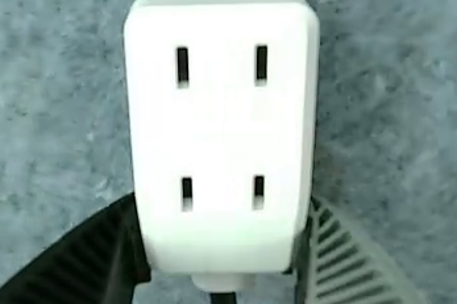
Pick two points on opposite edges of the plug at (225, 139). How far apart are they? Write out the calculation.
True span ≈ 3.2 cm
Opposite edges: (131, 139), (312, 139)
Span in pixels = 312 − 131 = 181 px
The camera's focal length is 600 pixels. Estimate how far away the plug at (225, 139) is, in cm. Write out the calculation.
Distance = focal length × true span ÷ span in pixels = 600 × 3.2 ÷ 181 = 10.6 cm
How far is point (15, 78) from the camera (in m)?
0.143
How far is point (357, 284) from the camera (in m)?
0.097
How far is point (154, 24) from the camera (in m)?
0.098
